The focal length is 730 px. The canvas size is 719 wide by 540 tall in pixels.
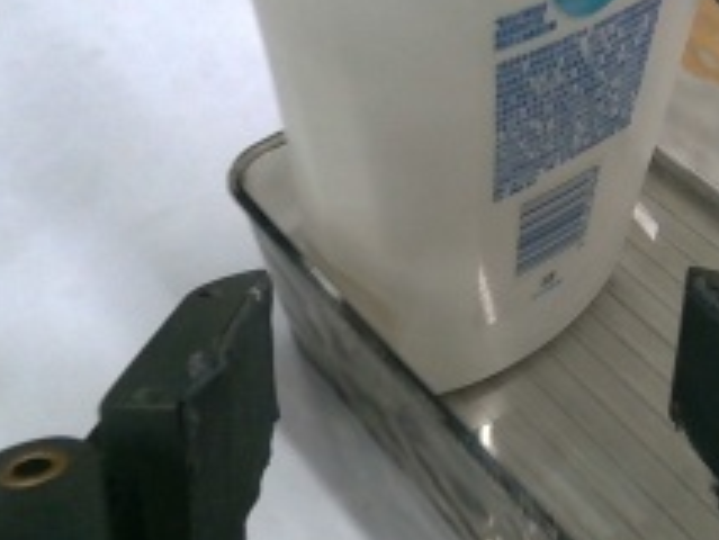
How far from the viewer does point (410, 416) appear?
0.510 ft

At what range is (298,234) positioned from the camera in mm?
169

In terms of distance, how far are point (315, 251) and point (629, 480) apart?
11.1 cm

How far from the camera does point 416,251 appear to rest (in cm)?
15.6

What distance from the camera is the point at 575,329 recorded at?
227 millimetres

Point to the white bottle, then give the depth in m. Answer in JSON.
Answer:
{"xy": [477, 92], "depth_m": 0.125}

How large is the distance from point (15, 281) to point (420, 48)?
0.642ft

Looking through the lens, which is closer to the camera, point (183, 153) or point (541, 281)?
point (541, 281)

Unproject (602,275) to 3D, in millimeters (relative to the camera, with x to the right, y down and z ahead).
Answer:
(72, 2, 211)

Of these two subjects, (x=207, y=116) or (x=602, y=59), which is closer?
(x=602, y=59)

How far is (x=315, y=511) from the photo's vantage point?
0.672 feet

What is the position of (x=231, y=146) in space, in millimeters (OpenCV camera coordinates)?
(-49, -47, 288)

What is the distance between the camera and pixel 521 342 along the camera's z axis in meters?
0.20

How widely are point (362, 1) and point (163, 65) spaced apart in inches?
8.94

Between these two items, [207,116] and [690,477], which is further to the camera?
[207,116]

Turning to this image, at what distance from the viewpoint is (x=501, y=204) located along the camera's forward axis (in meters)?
0.15

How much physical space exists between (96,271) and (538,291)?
0.509ft

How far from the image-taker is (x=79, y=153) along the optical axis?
0.959 feet
